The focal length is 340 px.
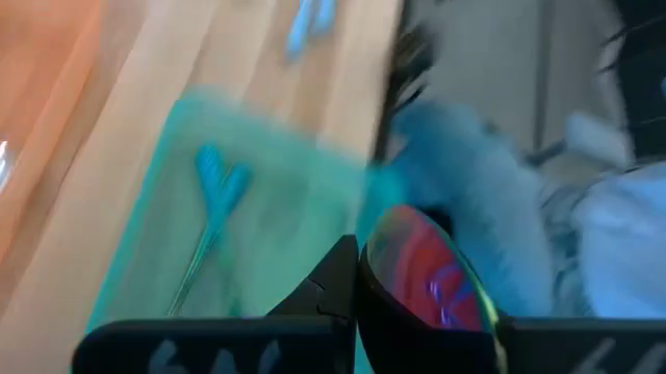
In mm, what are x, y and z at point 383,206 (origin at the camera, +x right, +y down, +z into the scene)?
(51, 17, 360)

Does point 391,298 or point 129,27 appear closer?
point 391,298

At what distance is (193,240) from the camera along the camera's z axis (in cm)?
26.0

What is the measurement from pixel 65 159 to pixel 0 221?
0.051 meters

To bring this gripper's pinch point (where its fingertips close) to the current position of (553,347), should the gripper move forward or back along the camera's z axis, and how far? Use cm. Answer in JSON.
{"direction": "back", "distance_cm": 7.4}

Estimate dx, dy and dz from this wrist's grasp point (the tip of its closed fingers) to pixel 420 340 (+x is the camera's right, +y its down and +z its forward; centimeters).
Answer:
(0.5, 0.7, -5.1)

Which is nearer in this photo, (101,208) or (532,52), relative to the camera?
(101,208)

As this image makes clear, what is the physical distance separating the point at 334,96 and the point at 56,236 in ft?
0.855

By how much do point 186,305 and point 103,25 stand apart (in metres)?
0.221

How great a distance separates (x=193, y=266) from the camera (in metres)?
0.257

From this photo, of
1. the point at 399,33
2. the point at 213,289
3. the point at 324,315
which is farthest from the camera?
the point at 399,33

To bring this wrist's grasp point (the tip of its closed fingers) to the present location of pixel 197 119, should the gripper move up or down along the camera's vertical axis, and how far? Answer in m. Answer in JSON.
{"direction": "up", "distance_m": 0.077}

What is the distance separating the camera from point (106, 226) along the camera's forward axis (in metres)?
0.233

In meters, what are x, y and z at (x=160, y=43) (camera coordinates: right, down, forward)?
(-0.143, -0.120, 0.272)

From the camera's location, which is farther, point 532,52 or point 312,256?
point 532,52

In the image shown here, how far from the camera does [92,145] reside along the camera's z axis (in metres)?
0.236

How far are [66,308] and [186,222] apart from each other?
3.53 inches

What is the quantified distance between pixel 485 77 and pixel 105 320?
1.814 m

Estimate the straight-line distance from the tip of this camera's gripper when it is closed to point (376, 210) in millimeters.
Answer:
248

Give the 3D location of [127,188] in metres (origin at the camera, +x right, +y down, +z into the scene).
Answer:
(-0.152, -0.001, 0.243)

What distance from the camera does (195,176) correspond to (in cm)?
26.9

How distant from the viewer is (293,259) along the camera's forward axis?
11.82 inches

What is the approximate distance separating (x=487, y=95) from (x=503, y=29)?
18.64 inches

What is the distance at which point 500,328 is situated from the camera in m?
0.036

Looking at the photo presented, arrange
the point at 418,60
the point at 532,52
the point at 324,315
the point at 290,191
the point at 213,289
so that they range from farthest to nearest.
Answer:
1. the point at 532,52
2. the point at 418,60
3. the point at 290,191
4. the point at 213,289
5. the point at 324,315

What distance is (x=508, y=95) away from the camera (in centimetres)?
173.6

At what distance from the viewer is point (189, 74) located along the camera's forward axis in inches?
11.04
